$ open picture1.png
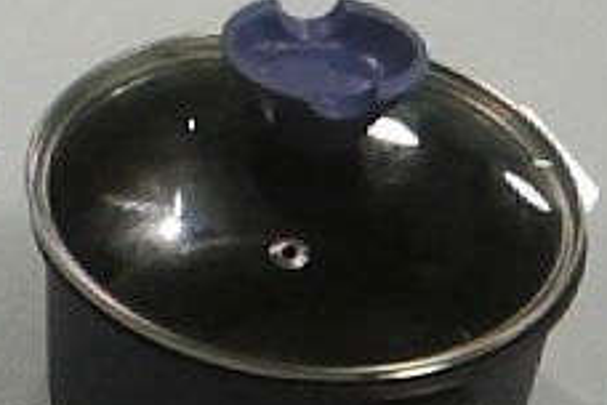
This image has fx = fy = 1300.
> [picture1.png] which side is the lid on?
Left
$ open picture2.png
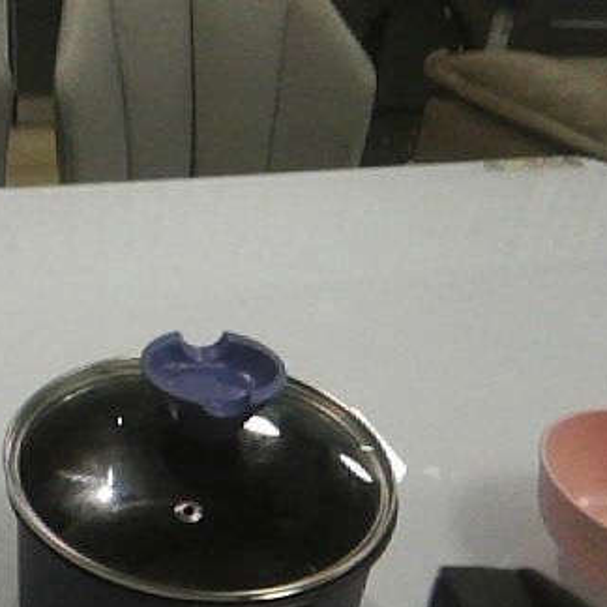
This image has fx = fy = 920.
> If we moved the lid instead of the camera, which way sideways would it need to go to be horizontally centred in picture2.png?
Right
